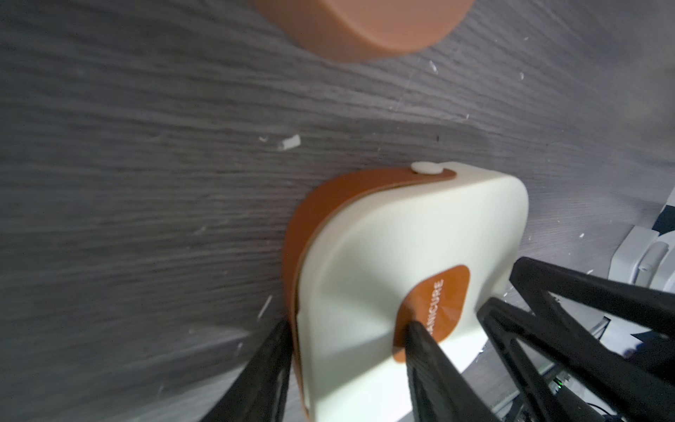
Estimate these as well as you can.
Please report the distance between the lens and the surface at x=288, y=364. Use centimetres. Roughly 9.2 centimetres.
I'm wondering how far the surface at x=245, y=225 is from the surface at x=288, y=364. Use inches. Roughly 2.2 inches.
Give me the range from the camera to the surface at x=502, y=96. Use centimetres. Roughly 10.5 centimetres.
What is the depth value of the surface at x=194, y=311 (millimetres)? Roughly 73 millimetres.
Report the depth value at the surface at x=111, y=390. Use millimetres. Roughly 68 millimetres.
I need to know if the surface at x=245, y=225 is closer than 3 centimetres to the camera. Nope.
